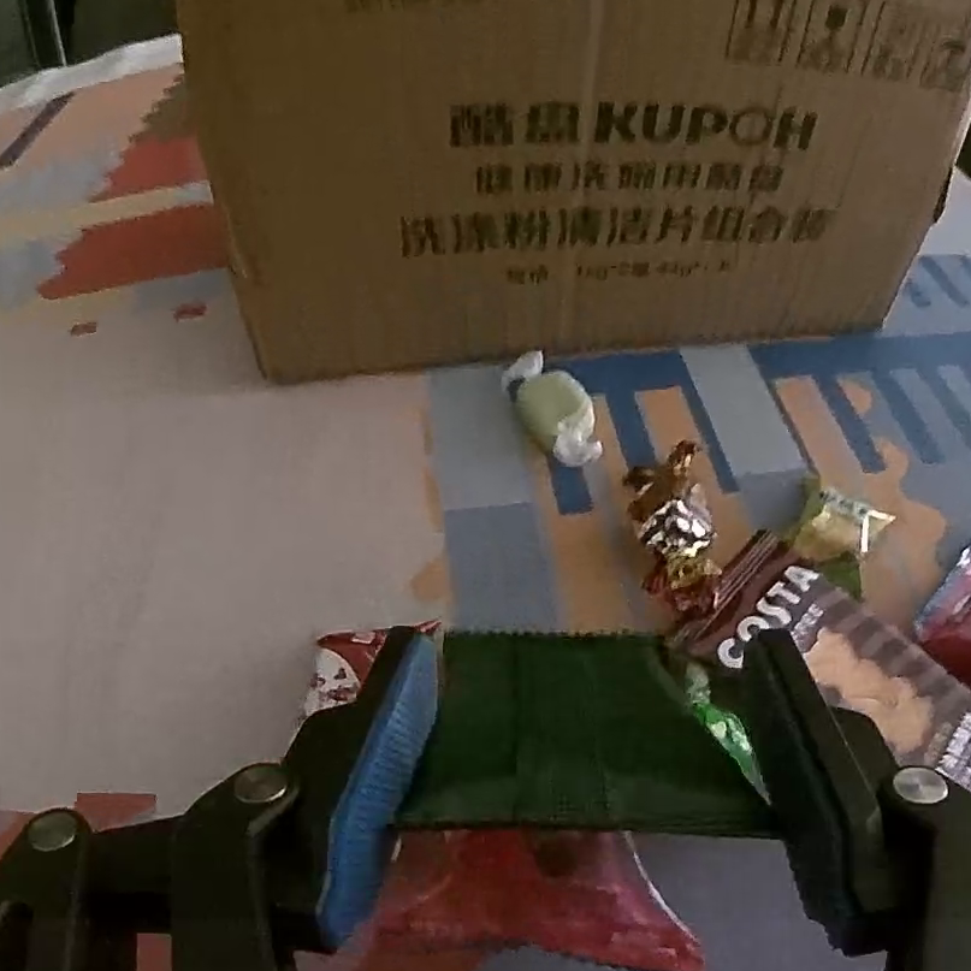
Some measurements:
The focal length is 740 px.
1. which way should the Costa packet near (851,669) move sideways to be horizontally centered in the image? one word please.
left
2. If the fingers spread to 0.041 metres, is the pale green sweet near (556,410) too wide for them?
No
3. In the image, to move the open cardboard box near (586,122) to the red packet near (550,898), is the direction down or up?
down
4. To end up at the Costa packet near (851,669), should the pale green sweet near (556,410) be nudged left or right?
right
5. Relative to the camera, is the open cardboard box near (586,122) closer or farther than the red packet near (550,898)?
farther
